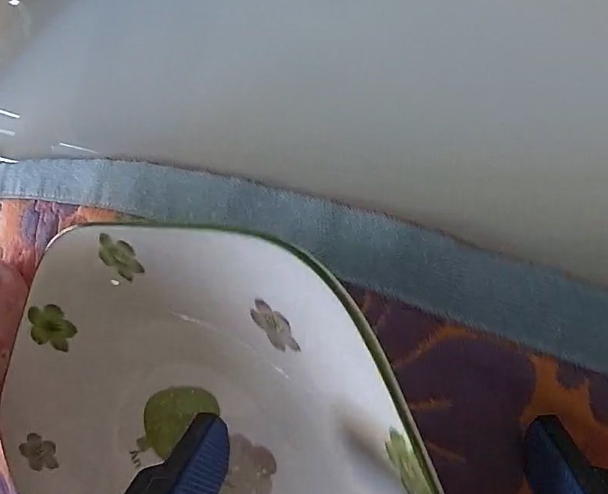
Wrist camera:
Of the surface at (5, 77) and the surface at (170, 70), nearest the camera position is the surface at (170, 70).
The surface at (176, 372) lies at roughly 139mm from the camera.
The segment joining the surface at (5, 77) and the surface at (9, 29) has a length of 41mm.
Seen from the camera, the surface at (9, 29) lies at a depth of 239mm.
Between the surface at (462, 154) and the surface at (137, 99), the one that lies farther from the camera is the surface at (137, 99).
